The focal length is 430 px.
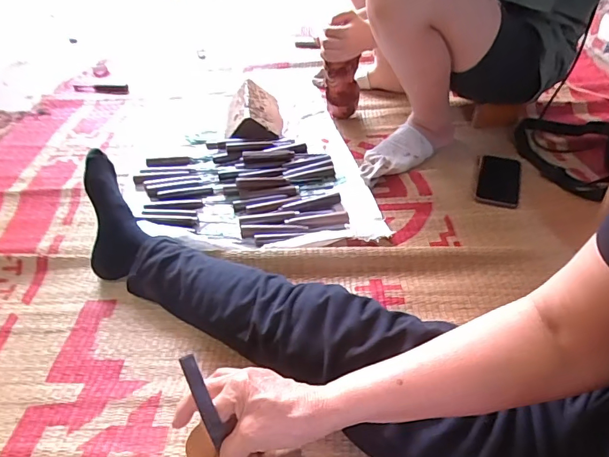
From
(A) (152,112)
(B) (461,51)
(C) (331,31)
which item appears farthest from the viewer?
(A) (152,112)

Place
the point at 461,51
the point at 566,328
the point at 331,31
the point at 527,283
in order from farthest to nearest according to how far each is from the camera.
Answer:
the point at 331,31 > the point at 461,51 > the point at 527,283 > the point at 566,328

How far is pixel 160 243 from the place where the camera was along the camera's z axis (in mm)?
651

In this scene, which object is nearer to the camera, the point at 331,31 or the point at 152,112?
the point at 331,31

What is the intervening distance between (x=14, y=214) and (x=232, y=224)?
0.42 meters

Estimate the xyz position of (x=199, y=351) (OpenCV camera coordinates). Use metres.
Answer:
(-0.144, 0.170, 0.589)

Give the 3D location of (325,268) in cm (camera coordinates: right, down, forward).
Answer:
(3.3, 6.5, 68.5)

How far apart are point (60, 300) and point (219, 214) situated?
0.29 m

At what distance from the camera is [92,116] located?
1079mm

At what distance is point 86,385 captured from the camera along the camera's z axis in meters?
0.56

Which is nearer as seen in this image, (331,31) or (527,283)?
(527,283)

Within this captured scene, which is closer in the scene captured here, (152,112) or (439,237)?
(439,237)

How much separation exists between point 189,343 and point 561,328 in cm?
46.0

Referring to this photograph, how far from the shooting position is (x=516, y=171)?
0.85 meters

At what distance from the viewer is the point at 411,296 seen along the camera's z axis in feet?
2.11

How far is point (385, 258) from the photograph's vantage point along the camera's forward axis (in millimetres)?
680

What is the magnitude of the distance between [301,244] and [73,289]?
0.37 metres

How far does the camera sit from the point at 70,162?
0.94 metres

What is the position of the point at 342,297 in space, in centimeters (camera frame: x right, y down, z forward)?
(4.5, 8.1, 49.8)

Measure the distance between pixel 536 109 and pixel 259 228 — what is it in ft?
2.26

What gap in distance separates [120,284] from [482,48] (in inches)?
27.74

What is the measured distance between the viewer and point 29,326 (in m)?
0.62

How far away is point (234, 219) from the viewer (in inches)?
30.56
